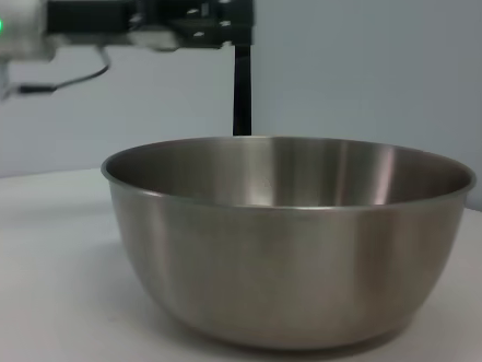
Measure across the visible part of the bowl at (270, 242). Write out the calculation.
True size ≈ 17.3 cm
Edges: (121, 237), (450, 249)
Apparent size = √((450 − 121)² + (249 − 237)²) = 329 px
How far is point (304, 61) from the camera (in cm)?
87.1
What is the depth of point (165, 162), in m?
0.468
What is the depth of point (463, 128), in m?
0.689
